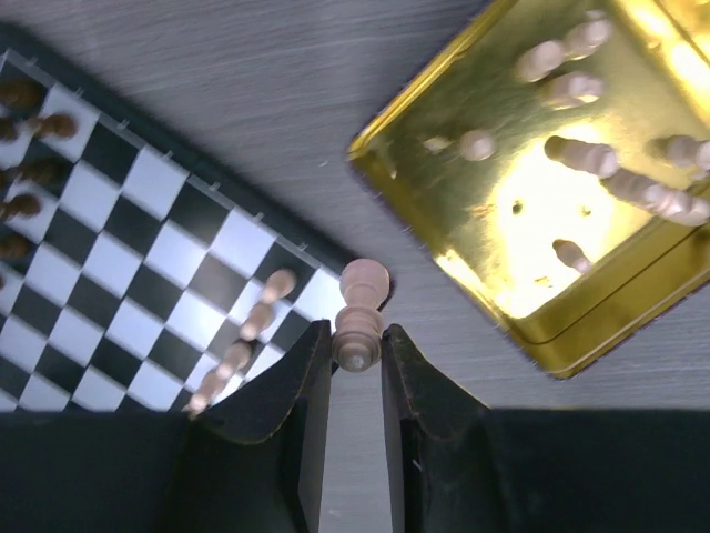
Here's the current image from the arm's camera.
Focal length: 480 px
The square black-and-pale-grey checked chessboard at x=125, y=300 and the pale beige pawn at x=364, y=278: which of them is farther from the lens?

The square black-and-pale-grey checked chessboard

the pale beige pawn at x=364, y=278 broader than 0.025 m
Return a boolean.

False

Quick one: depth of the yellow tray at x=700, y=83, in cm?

25.1 cm

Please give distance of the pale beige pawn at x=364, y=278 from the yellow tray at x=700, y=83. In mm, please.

224 mm

